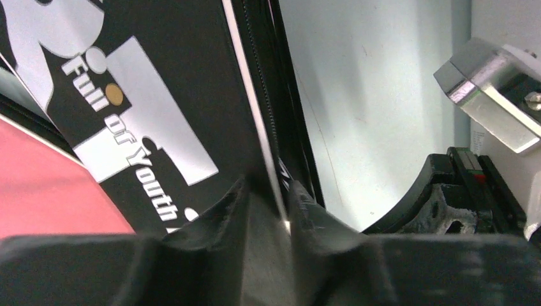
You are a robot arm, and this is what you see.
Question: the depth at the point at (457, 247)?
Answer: Approximately 1.3 inches.

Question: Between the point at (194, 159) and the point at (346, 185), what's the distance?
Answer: Approximately 7.1 inches.

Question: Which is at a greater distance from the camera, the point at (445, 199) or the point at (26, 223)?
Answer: The point at (26, 223).

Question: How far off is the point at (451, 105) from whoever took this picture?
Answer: Approximately 11.2 inches.

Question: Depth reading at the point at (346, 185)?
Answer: Approximately 11.0 inches.

